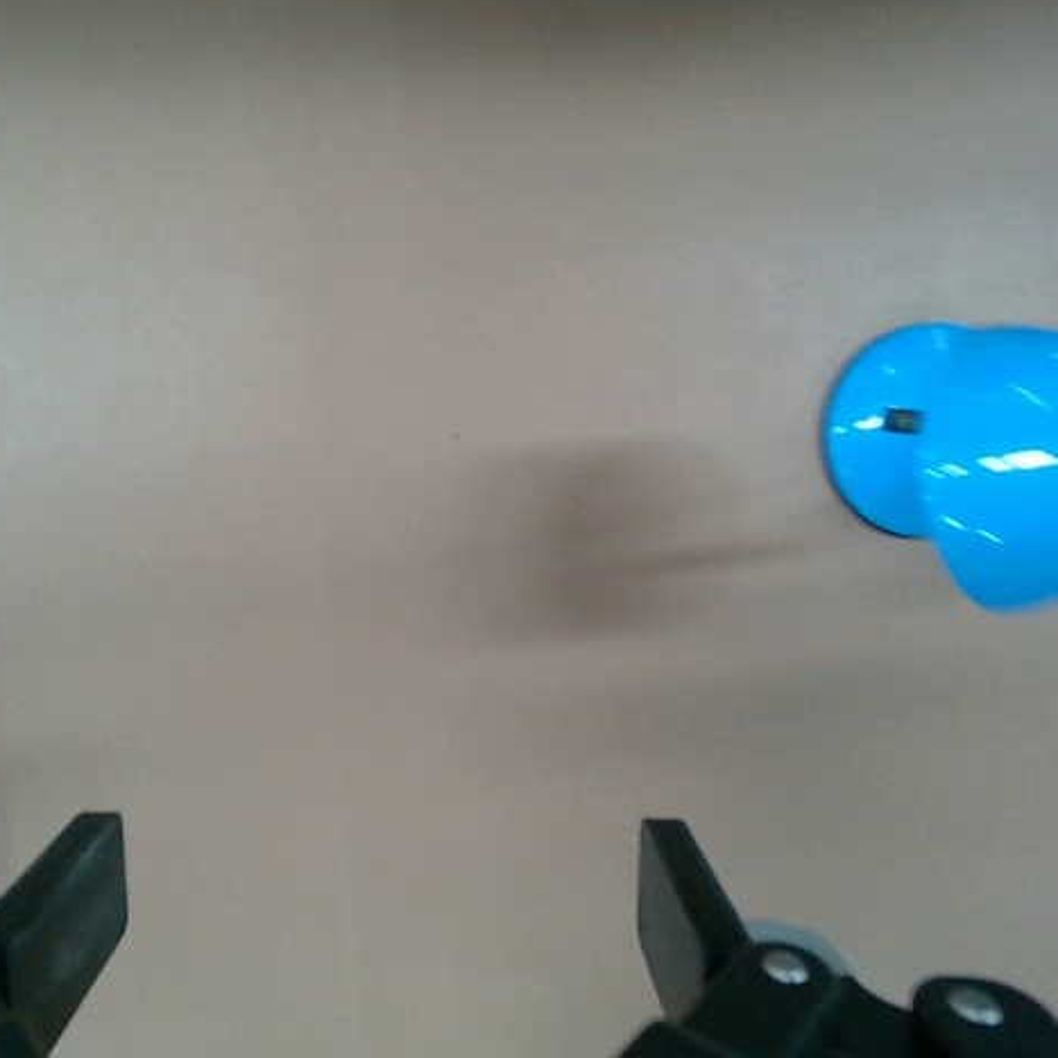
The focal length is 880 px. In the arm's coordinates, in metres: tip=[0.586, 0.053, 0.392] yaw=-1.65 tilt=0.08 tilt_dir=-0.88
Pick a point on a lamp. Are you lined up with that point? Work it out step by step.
Lamp: at (997, 445)
Where the gripper would land: (389, 574)
Gap right in the image ≈ 0.227 m
Gap up in the image ≈ 0.073 m
Image right, in the arm's axes = (cos(yaw), sin(yaw)) = (cos(-1.65), sin(-1.65)) = (-0.079, -0.997)
Image up, in the arm's axes = (-sin(yaw), cos(yaw)) = (0.997, -0.079)
Move = gap right × image right + gap up × image up = 0.227 × (-0.079, -0.997) + 0.073 × (0.997, -0.079) = (0.055, -0.232) m
Target = tip + move = (0.586, 0.053) + (0.055, -0.232) = (0.641, -0.179) m
Distance to move = √(0.055² + (-0.232)²) = 0.238 m
Lined up (within 0.02 m)? 0.238 ≥ 0.02, so no
